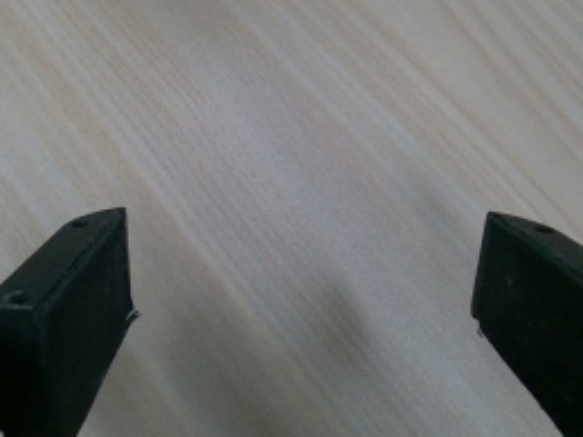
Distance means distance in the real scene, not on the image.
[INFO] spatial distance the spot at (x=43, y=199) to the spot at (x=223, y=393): 0.07 m
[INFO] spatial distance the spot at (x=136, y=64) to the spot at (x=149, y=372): 0.08 m
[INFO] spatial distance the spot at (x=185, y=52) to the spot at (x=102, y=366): 0.10 m
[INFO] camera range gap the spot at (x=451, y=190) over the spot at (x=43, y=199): 0.03 m
